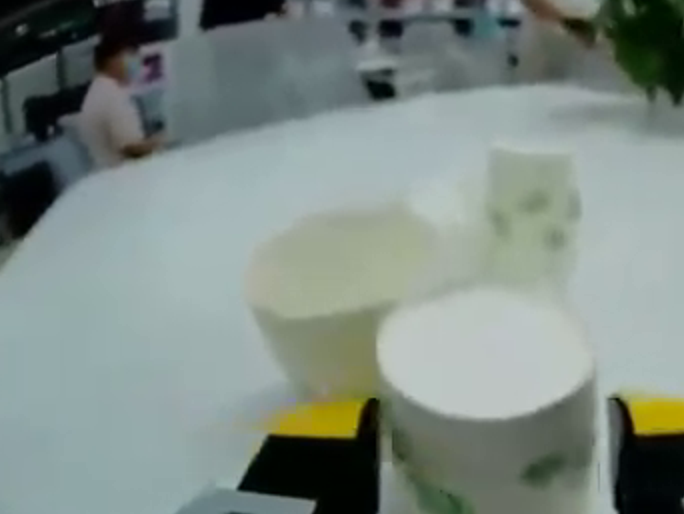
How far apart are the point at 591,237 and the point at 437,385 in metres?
0.258

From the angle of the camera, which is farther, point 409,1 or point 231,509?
point 409,1

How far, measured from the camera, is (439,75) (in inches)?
98.66

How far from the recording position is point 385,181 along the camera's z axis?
1.510ft

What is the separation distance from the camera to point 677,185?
0.328 metres

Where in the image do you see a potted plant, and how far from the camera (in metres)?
(683, 27), 0.394 metres

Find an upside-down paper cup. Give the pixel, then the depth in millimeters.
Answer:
(487, 369), 82 millimeters

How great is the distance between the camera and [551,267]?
0.764 ft

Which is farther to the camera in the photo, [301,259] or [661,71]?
[661,71]

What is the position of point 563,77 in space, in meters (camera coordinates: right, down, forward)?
(0.675, -0.577, 1.132)

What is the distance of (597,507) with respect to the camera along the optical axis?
0.373ft

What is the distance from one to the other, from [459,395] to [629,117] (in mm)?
785

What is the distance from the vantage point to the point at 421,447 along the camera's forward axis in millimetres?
85

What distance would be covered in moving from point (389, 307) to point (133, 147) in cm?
209.1

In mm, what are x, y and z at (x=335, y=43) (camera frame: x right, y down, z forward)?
(-46, -519, 969)

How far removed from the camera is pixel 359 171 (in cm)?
50.9

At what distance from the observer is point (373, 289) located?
130mm

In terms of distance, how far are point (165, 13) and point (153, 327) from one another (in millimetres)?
2905

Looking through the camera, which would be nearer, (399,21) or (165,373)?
(165,373)
